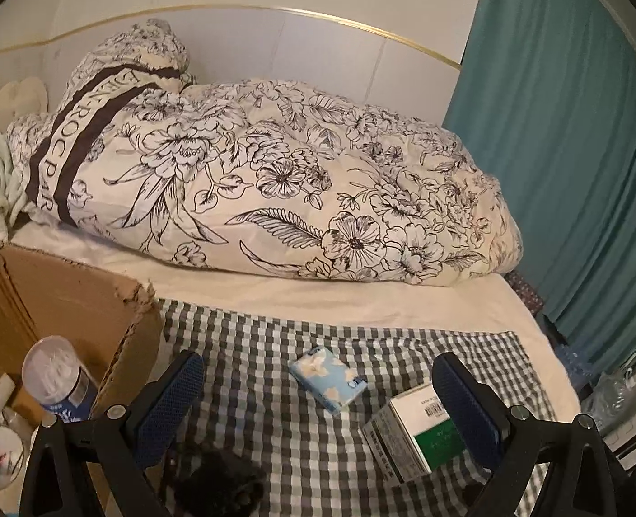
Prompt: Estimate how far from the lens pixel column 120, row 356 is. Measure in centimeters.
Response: ~11.1 cm

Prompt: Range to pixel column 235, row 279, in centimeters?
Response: ~40.2 cm

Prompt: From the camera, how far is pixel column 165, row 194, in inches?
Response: ~13.0 in

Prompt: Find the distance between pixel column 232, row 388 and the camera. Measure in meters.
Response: ~0.256 m

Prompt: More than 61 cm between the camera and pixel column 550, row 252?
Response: yes

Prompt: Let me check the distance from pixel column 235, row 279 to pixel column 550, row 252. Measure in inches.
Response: ~77.8 in

